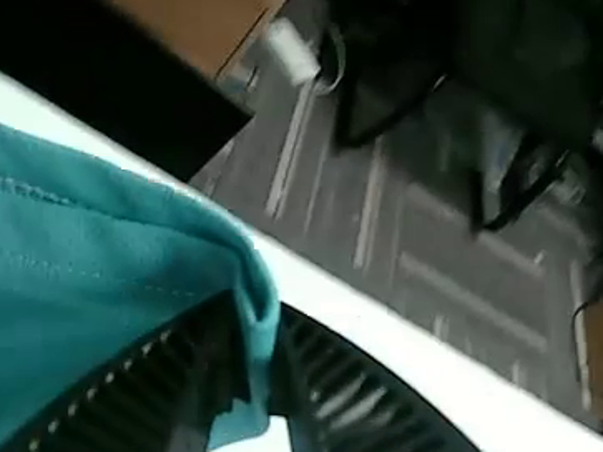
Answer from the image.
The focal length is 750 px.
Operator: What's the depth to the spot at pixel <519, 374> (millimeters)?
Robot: ~1715 mm
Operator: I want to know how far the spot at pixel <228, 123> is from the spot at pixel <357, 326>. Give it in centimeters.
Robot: ~62.9 cm
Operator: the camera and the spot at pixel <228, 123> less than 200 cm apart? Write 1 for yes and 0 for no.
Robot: 1
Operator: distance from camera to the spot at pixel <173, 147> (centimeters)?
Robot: ~115.4 cm
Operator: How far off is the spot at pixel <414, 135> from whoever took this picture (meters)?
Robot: ~1.982 m
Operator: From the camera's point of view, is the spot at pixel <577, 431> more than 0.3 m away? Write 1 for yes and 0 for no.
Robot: 1
